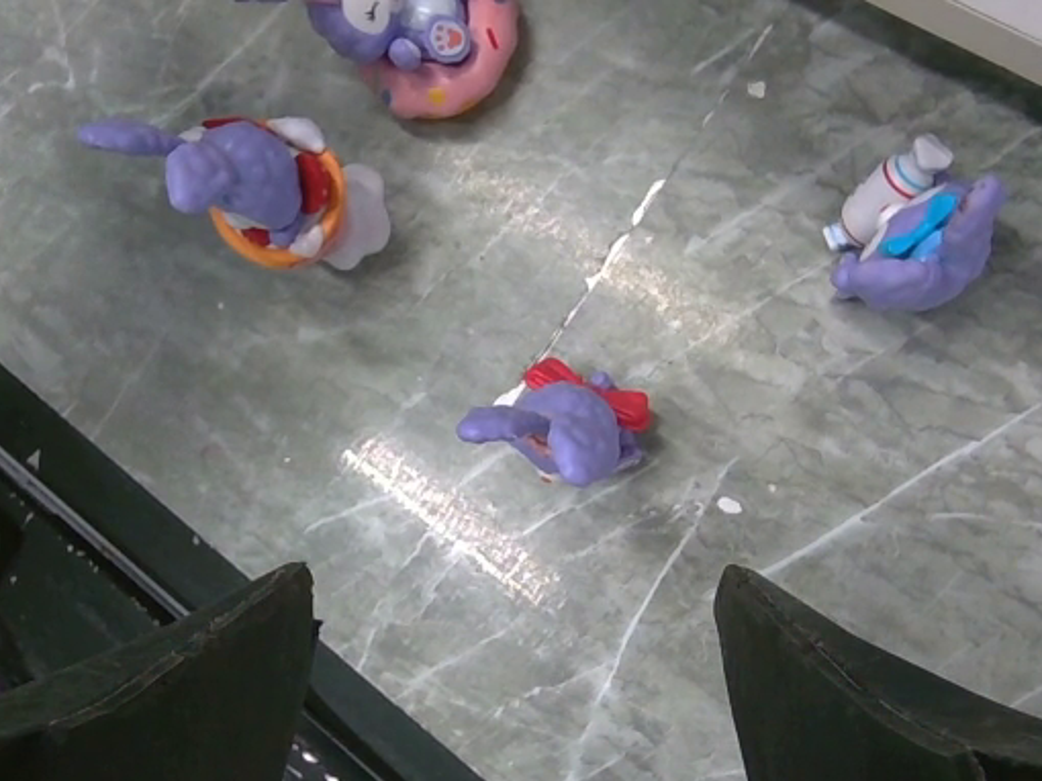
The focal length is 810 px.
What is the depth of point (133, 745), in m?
0.085
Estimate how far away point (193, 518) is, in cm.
32.7
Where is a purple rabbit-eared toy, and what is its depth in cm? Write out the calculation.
Location: (438, 35)
Edge pixels: (321, 35), (470, 35)
Apparent span = 470 − 321 = 149 px
True span ≈ 4.9 cm
Depth = focal length × true span / apparent span = 810 × 4.9 / 149 = 26.6 cm
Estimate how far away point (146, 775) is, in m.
0.088
